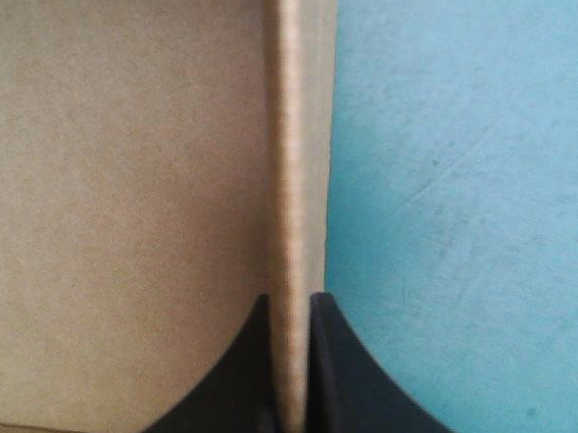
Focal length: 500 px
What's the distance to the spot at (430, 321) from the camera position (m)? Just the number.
0.217
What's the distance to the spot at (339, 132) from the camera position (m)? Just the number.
0.204
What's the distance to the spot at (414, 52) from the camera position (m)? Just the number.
0.196
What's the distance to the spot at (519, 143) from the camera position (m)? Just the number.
0.200
